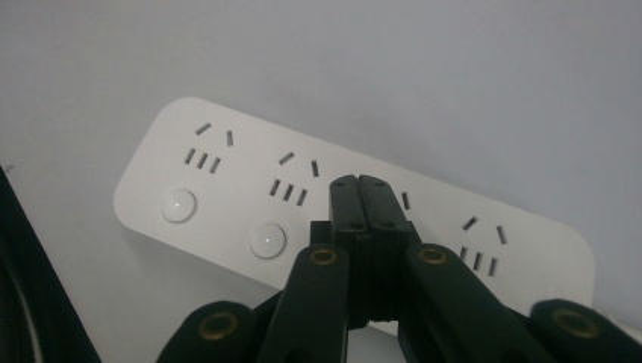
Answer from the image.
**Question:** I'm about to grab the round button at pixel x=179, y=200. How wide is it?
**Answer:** 0.015 metres

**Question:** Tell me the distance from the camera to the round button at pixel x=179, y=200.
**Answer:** 0.143 metres

